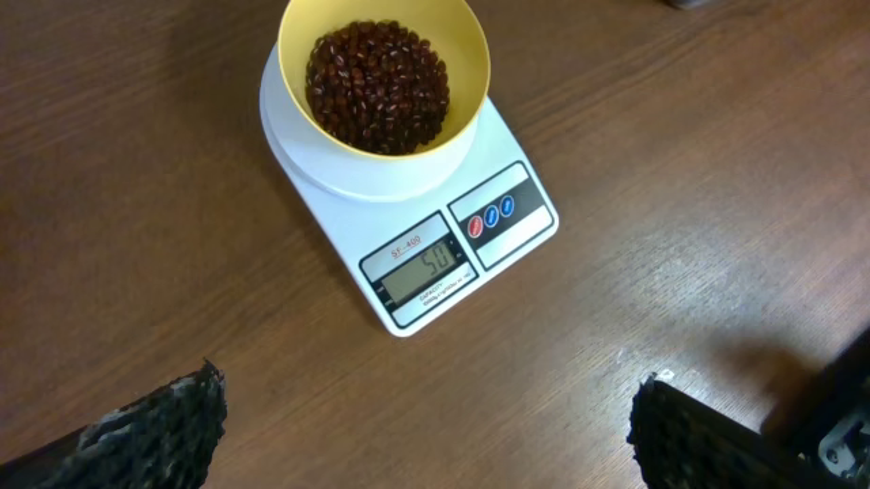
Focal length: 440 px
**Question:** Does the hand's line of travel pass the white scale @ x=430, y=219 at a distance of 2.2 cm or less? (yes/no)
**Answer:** no

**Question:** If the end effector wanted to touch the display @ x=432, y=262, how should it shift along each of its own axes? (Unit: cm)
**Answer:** left 0.2 cm, down 7.5 cm, forward 20.1 cm

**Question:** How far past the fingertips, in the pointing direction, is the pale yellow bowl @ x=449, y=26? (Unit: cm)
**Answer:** 24.0 cm

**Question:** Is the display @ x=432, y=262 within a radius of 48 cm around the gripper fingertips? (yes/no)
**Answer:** yes

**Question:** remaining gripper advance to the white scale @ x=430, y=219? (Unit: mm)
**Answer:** 213 mm

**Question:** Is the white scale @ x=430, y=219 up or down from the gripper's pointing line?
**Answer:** down

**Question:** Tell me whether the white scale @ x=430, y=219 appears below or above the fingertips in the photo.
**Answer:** above

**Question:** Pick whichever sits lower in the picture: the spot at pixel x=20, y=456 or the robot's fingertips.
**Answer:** the spot at pixel x=20, y=456

